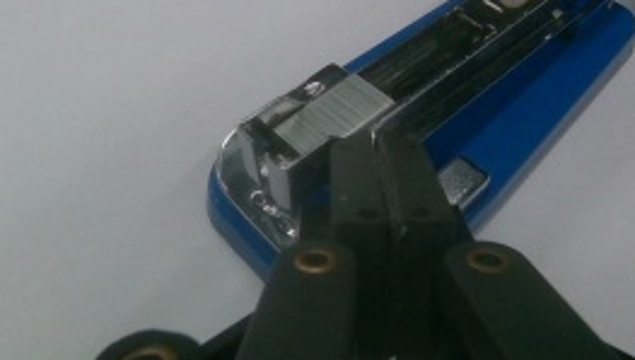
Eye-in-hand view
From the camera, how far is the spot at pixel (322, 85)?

11.6cm

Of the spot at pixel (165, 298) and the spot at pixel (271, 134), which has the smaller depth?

the spot at pixel (271, 134)

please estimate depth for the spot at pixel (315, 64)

16.3cm

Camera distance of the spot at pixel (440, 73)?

11.7cm

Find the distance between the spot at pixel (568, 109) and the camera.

13.8cm

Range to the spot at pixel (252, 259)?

12.2cm

